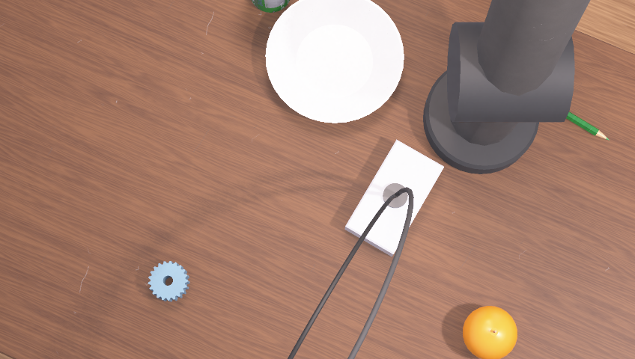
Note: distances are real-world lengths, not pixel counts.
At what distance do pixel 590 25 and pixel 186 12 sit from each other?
3.881 ft

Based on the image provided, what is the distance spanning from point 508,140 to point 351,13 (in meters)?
0.26

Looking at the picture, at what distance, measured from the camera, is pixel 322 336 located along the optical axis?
119.6cm

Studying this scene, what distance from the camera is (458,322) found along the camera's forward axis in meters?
1.20

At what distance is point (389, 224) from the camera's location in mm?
1194

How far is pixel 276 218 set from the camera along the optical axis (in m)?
1.22

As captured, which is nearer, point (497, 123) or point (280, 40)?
point (497, 123)

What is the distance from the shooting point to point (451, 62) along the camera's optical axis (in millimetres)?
1068

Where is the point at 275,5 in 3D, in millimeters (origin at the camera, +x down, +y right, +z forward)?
(-218, -53, 1250)

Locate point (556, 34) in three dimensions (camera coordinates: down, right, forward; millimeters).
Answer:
(-129, 213, 888)

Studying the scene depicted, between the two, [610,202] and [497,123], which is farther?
[610,202]

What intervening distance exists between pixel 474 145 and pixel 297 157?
21.7 centimetres

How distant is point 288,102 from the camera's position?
122.9 centimetres

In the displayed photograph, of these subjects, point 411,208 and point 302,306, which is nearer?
point 411,208

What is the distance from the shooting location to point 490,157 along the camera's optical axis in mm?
1203

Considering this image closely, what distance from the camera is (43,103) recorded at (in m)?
1.25

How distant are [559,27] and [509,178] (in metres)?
0.38
